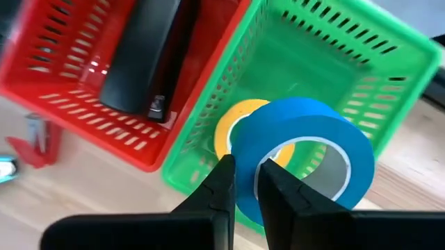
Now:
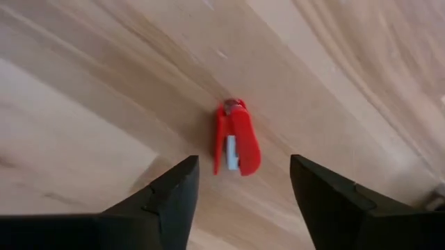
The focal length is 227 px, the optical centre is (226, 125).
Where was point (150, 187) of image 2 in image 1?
on the gripper
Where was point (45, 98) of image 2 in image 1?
out of view
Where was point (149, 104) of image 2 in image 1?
out of view
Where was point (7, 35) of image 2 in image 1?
out of view
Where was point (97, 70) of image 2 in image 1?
out of view
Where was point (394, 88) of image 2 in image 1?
out of view
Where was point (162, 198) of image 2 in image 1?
on the gripper
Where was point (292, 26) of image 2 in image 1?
out of view
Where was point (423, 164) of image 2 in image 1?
out of view
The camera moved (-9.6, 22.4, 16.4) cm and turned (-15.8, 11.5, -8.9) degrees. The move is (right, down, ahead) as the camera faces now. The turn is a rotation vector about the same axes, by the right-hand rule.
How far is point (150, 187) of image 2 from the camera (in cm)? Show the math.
Match in image 1: it moves with the camera, so can't triangulate
Estimated depth ≈ 7.2 cm
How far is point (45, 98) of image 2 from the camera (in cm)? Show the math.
Match in image 1: out of view, so can't triangulate
Estimated depth ≈ 11.1 cm
